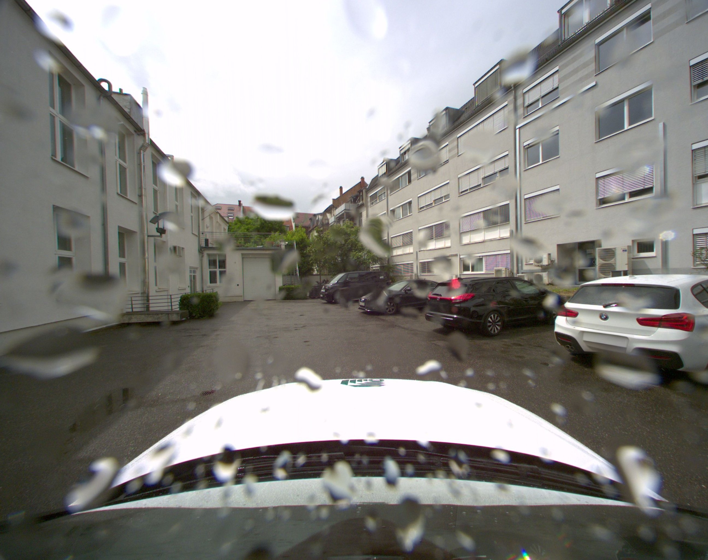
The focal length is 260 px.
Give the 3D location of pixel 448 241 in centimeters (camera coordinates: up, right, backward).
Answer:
(303, 738, -2176)

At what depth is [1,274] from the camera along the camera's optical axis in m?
5.48

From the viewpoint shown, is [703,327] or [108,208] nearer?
[703,327]

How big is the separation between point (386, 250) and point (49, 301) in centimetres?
2685

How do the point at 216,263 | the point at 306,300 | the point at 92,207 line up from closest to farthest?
1. the point at 92,207
2. the point at 306,300
3. the point at 216,263

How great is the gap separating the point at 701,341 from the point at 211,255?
22.8 meters

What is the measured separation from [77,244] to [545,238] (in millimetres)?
19918

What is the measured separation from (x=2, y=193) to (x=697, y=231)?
66.6 feet

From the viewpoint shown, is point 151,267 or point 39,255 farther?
point 151,267

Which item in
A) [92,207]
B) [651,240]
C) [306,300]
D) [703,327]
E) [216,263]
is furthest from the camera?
[216,263]

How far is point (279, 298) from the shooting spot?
2081 cm

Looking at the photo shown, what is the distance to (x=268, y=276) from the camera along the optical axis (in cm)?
2126

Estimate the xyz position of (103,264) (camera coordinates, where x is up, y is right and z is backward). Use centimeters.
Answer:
(45, -835, -864)

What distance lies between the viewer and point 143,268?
1083cm

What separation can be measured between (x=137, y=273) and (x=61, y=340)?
4569mm

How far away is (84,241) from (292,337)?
23.7ft

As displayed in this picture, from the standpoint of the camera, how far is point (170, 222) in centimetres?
1431

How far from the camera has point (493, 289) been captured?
22.4 ft

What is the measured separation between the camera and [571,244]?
14.5m

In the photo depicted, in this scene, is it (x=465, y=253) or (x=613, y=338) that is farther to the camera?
(x=465, y=253)

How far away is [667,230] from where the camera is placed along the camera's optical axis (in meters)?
10.4

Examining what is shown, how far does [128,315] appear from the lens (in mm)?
8559

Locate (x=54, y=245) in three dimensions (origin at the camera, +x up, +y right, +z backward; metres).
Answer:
(0.81, -7.77, -6.75)
